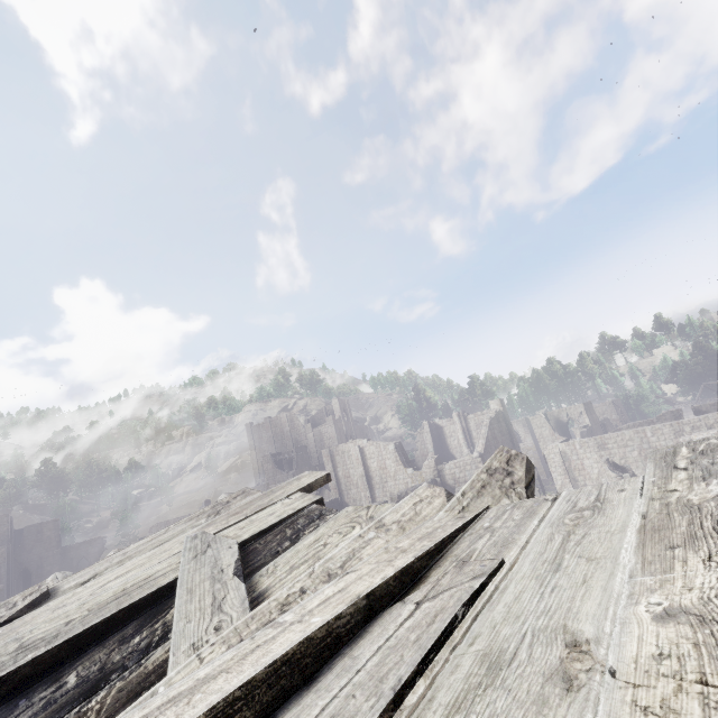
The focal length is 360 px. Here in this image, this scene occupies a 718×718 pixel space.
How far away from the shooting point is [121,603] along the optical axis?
3.21 metres

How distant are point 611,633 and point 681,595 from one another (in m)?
0.26

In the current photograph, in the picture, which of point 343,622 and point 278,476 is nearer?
point 343,622

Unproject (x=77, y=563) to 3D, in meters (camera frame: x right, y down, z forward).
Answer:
(-45.26, 32.97, 57.81)

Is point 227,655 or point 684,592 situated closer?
point 684,592

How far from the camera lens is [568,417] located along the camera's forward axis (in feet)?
157

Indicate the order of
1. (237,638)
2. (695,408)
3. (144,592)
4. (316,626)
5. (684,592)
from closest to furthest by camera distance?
(684,592) → (316,626) → (237,638) → (144,592) → (695,408)

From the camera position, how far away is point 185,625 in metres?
2.74

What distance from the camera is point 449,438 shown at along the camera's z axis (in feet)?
148

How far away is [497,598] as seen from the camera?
1.65 m

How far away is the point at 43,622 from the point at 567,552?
428cm

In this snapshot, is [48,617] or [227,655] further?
[48,617]

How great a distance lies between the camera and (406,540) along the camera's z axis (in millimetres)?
2881

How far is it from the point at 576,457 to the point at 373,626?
34.5 meters

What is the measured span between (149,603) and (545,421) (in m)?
48.7

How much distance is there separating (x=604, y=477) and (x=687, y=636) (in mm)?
34693

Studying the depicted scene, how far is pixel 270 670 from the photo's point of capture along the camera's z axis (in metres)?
1.53

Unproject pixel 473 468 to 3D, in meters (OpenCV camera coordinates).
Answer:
(10.70, 10.18, 33.41)

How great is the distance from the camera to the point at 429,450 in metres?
45.2

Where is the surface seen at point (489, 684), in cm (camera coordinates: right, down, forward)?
(42, 106, 116)

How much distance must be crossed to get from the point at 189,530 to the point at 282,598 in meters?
2.59

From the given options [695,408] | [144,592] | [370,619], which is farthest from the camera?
[695,408]

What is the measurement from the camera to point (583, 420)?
46.6m
